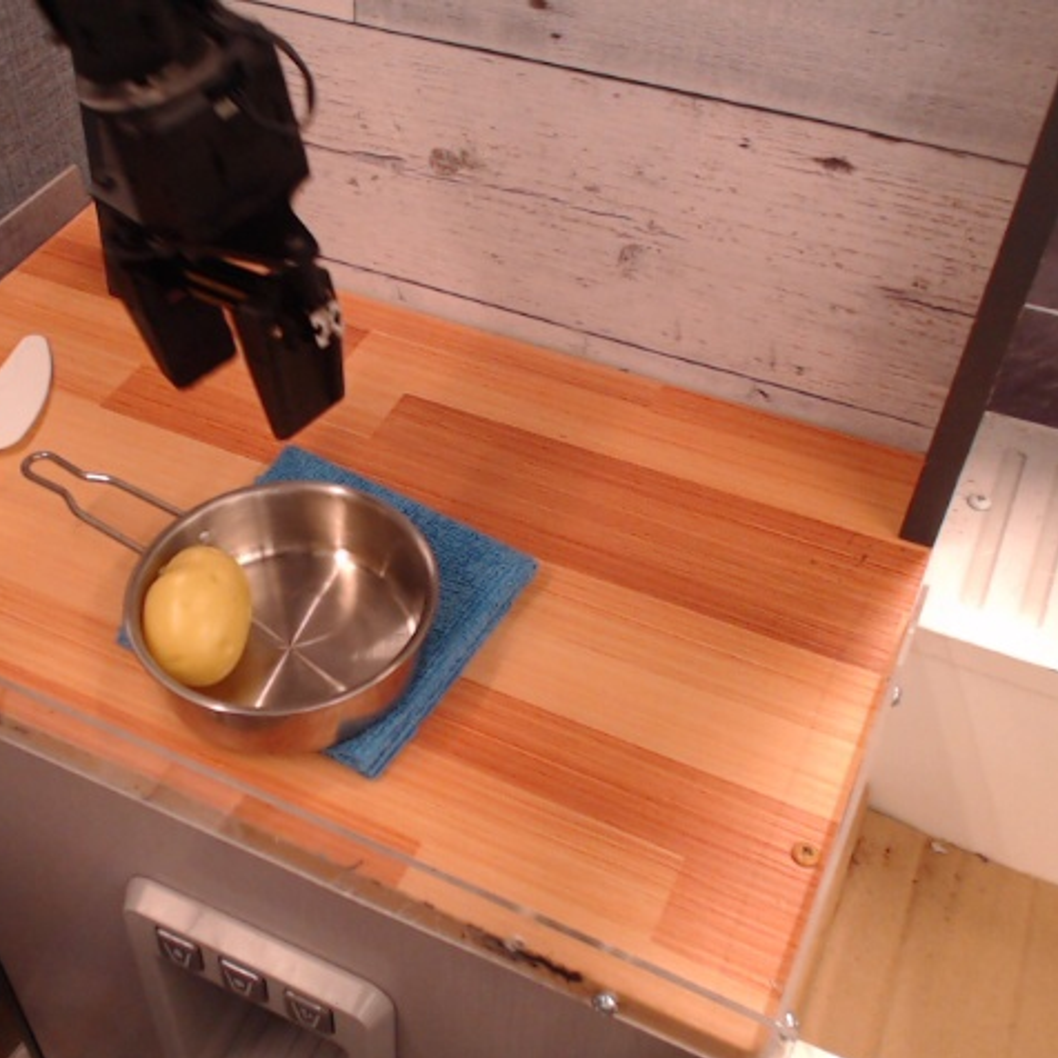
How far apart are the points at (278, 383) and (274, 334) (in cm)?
1.8
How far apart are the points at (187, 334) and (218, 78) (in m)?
0.10
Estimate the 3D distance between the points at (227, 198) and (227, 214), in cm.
0.5
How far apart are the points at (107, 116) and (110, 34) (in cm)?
2.1
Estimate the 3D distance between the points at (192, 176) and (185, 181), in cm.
0.2
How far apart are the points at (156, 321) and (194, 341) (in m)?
0.02
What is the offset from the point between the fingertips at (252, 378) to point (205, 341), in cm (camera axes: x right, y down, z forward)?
-1.7, -1.5, 1.5
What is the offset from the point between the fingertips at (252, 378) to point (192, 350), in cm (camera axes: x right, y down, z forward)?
-2.1, -1.1, 1.3
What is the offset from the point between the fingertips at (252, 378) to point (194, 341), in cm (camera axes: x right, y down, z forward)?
-2.1, -1.4, 1.2
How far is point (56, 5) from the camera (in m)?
0.35
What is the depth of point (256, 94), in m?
0.38
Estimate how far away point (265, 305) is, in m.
0.38
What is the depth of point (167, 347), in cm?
44.6
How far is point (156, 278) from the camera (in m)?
0.43
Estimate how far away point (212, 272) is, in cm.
40.6
